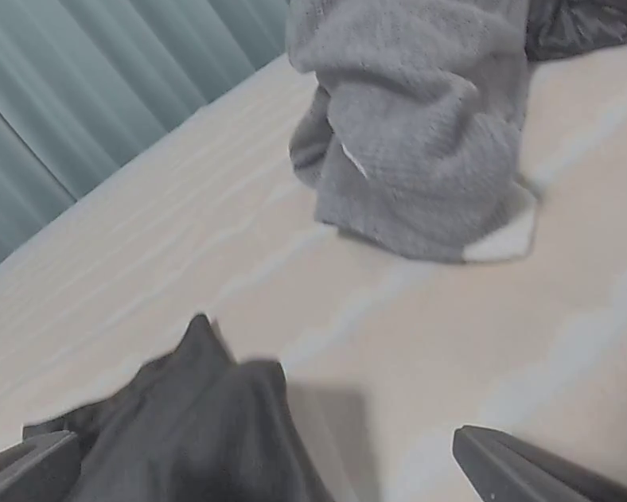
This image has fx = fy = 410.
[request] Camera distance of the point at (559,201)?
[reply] That's 16.2 centimeters.
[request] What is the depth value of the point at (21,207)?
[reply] Somewhere near 125.8 centimeters.
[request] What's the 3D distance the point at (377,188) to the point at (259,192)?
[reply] roughly 17.7 centimeters
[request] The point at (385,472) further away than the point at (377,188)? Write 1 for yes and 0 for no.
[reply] 0
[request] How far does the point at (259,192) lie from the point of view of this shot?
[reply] Depth: 33.0 centimeters.
